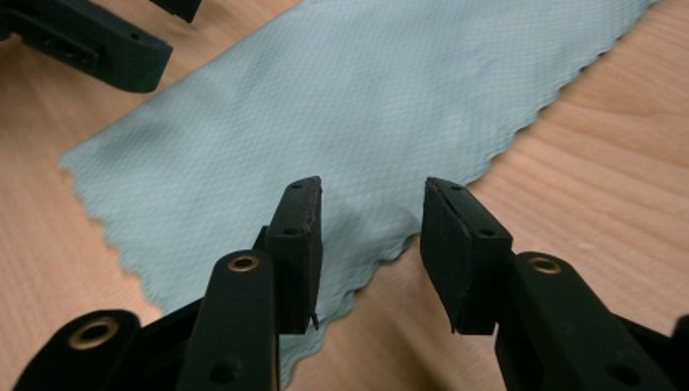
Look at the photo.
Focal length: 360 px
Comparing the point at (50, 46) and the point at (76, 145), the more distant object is the point at (76, 145).
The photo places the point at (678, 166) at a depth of 4.6 in.
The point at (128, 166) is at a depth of 5.5 in.
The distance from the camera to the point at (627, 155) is 4.8 in.
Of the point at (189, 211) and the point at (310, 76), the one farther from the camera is the point at (310, 76).
